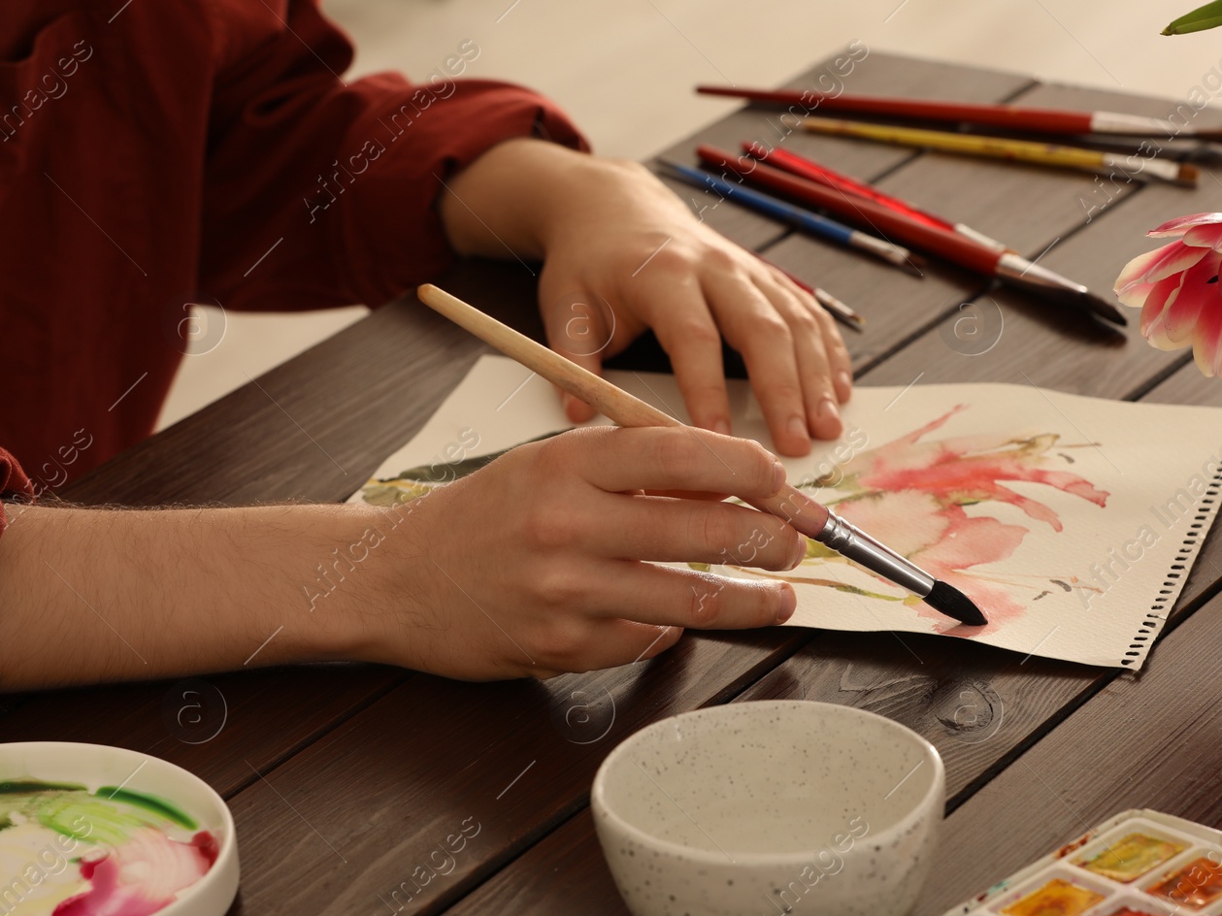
Estimate, in the real 3D scene, the distance from the speckled bowl at (x=771, y=834) to the sketchbook at (x=939, y=499). (Unit: mm) Roughly is fine. 183 mm
Estimate, in the real 3D scene, the distance from the red paintbrush handle at (x=920, y=109) to the paintbrush at (x=649, y=414). (Unit: mm) Roughly is fine. 381 mm
Estimate, in the real 3D scene, the distance from the point at (x=710, y=523) to the point at (x=228, y=487). (Unit: mm) Roughly is fine. 208 mm
Estimate, in the real 3D scene, the distance from the point at (x=313, y=208) to the point at (x=1031, y=154). (Unit: mm) Roughly is fine. 309 mm
the sketchbook at (x=939, y=499) or the speckled bowl at (x=771, y=834) nearer to camera the speckled bowl
Please report the distance between the lens and the red paintbrush handle at (x=920, y=109). (Unit: mm) Roughly is fine. 1006 mm
The point at (x=228, y=487) and the point at (x=1031, y=154): which one is nearer to the camera? the point at (x=228, y=487)
The paintbrush at (x=649, y=414) — depth? (Unit: mm) Roughly is fine. 670 mm
